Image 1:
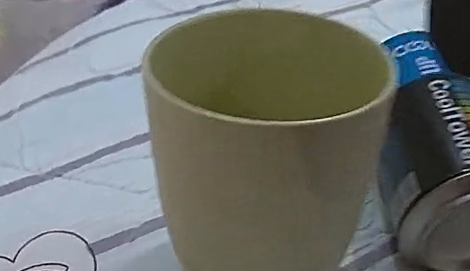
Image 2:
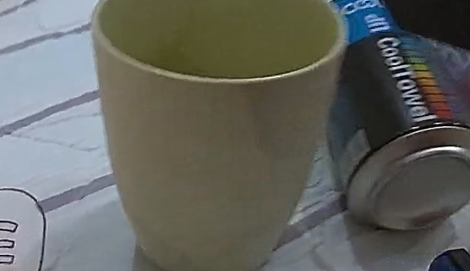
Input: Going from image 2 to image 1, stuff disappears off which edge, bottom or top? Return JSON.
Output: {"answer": "bottom"}
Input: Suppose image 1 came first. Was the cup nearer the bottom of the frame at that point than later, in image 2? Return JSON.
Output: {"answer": "yes"}
